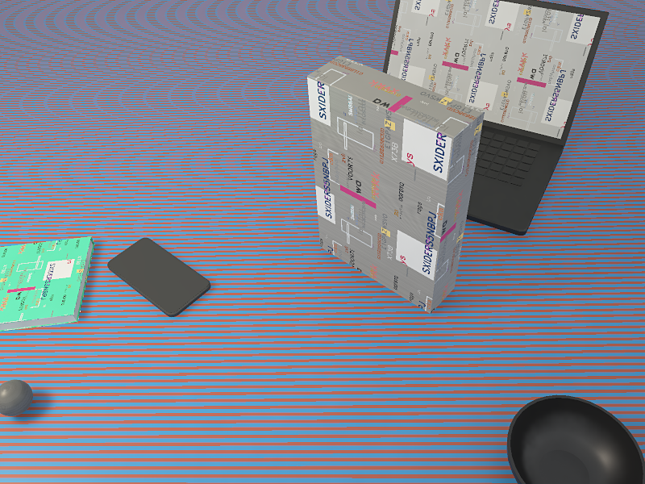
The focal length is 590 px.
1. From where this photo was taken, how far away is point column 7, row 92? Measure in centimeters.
Around 116.7 centimeters
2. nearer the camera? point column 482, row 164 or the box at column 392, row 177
The box at column 392, row 177
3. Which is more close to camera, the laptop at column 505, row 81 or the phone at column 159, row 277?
The phone
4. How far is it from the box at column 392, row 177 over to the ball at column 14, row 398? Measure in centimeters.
Around 47.7 centimeters
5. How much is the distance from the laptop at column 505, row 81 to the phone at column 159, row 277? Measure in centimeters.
Around 62.0 centimeters
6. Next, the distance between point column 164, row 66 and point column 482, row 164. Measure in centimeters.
Around 68.8 centimeters
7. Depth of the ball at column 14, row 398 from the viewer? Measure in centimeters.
Around 64.3 centimeters
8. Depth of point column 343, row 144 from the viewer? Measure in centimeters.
Around 66.0 centimeters
